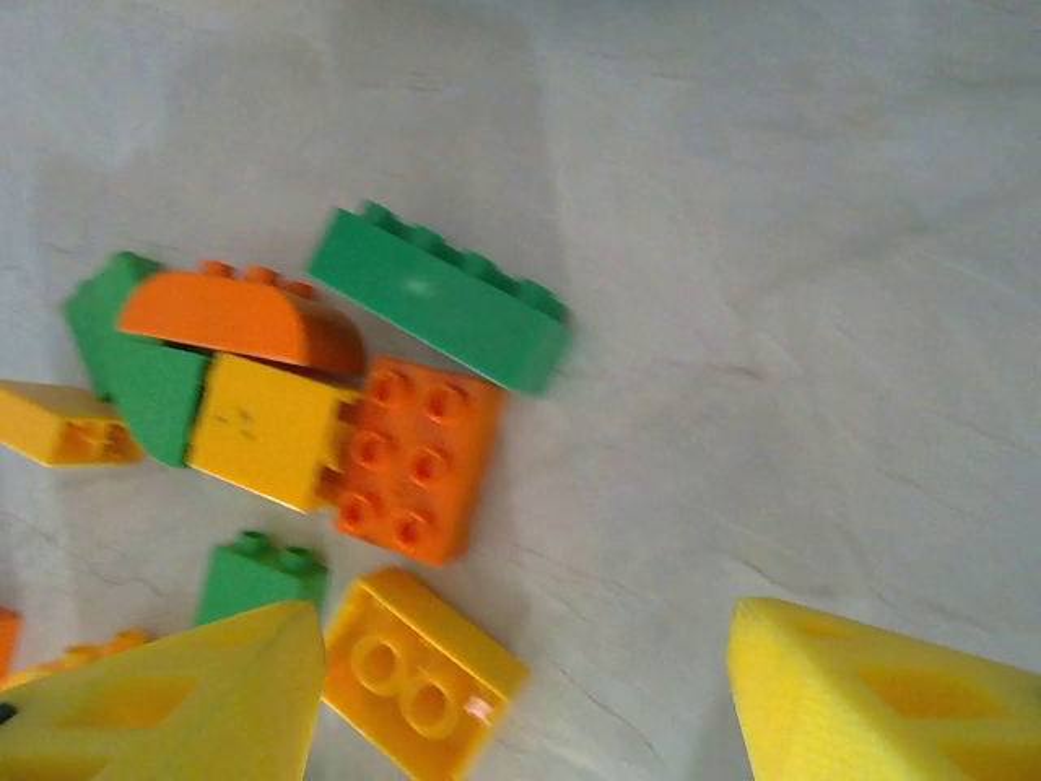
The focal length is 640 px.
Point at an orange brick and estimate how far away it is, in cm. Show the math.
Pixel: (420, 446)
Edges: (392, 549), (439, 371)
Size in pixels = √((439 − 392)² + (549 − 371)²) = 184 px
True size ≈ 4.6 cm
Depth = focal length × true size ÷ size in pixels = 640 × 4.6 ÷ 184 = 16.0 cm
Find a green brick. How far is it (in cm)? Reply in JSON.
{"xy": [500, 324], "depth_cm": 14.4}
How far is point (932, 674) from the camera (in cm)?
6.9
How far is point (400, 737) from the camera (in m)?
0.154
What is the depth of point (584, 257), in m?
0.172
